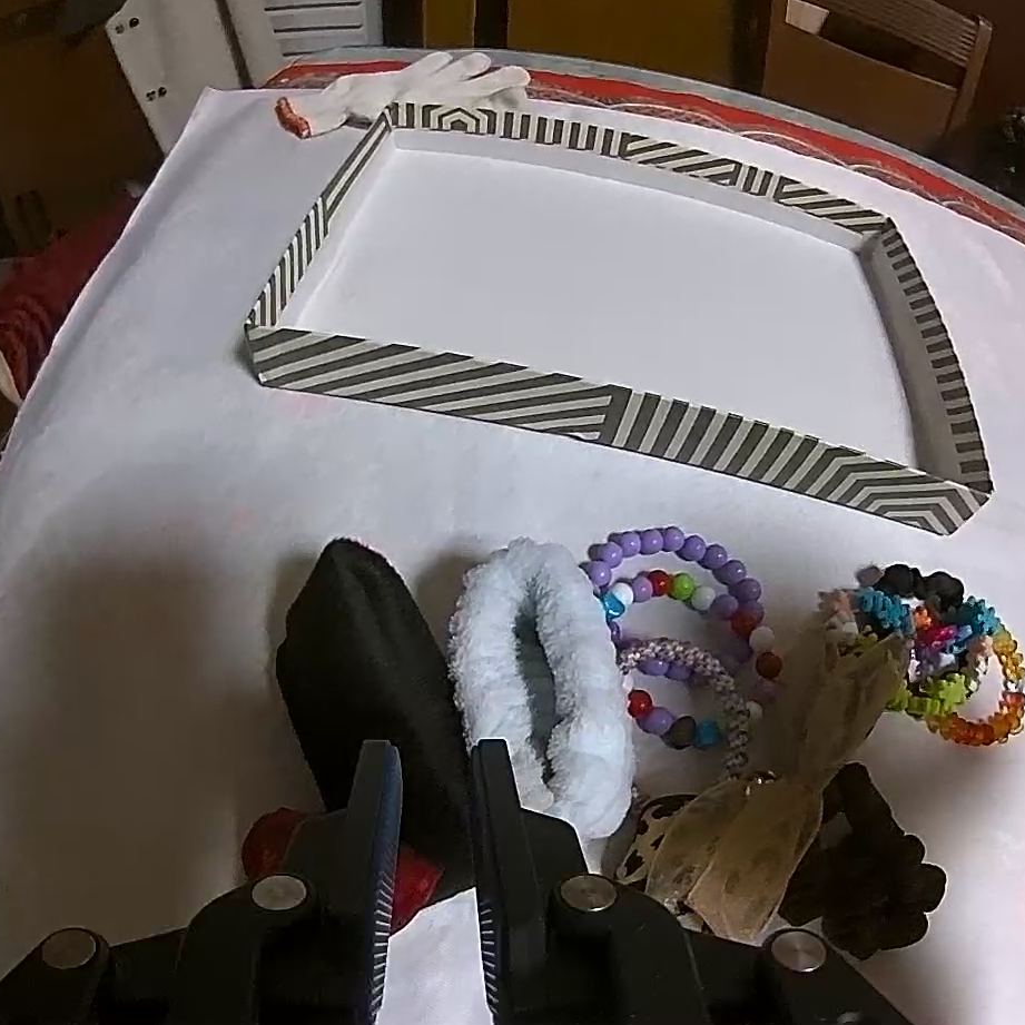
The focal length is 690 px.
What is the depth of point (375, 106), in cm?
39.6
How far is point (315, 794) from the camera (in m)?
0.210
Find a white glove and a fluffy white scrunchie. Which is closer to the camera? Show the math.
White glove: pixel (439, 77), depth ≈ 42.3 cm
Fluffy white scrunchie: pixel (532, 654), depth ≈ 19.0 cm
Compare the depths: 19.0 < 42.3
Closer to the camera: fluffy white scrunchie
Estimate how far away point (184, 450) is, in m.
0.269
